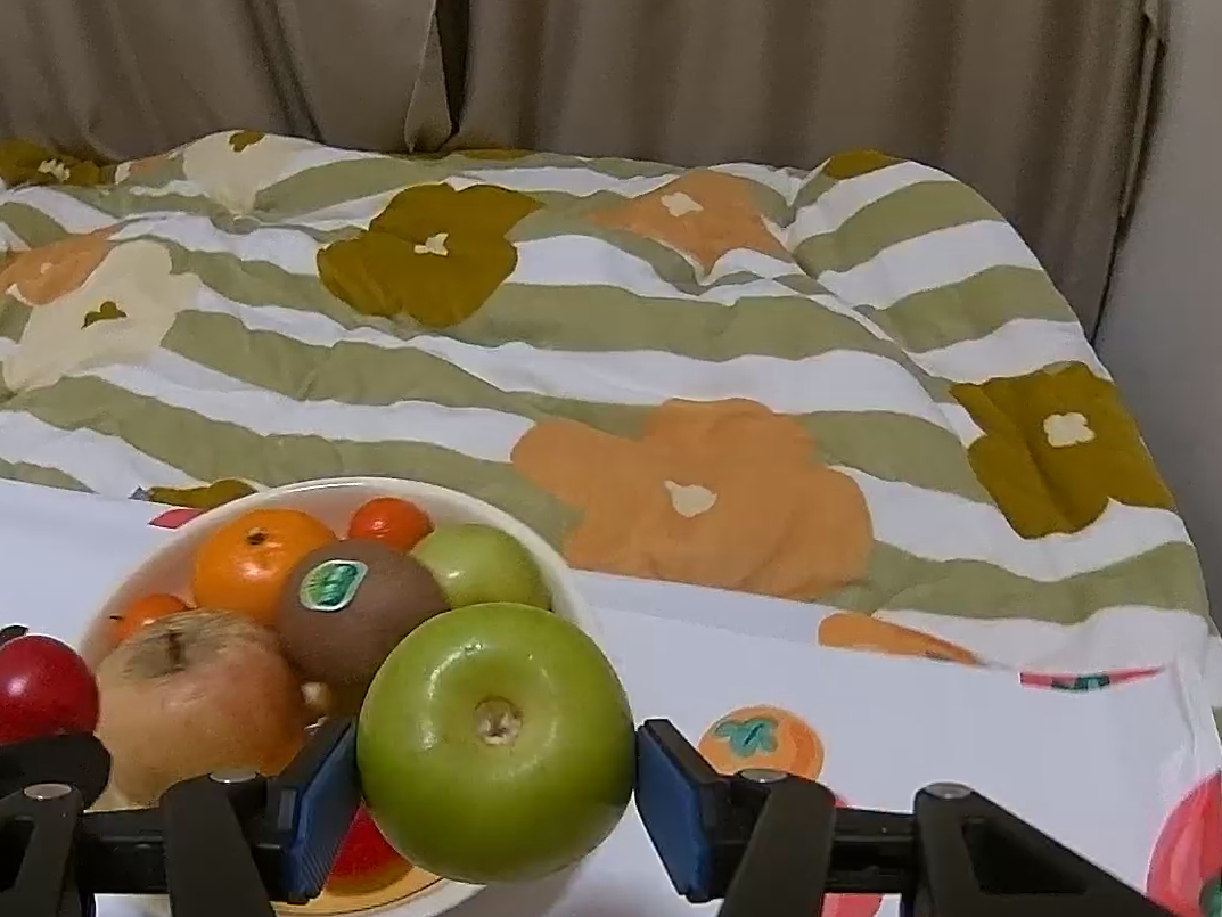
1. Measured from the camera's view, what's the offset of the green apple @ (493, 721) from the kiwi @ (354, 598) in left/right, up/down and forward/back? Give it in inches. Use signs: + is right and up and forward. Return JSON.
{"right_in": 1.6, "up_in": -0.4, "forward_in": -4.7}
2. Does the green apple measure wider than 3 inches? Return JSON.
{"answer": false}
3. If the robot picked up the white bowl @ (418, 897), which way would it have to carry it in the image to reach the kiwi, down or up? Return JSON.
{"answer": "up"}
4. what sideways direction should the white bowl @ (418, 897) move in to be centred in the image horizontally? Return JSON.
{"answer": "right"}
5. To reach where the green apple sits, must the white bowl @ (418, 897) move closer to the camera or farther from the camera? Return JSON.
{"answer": "closer"}
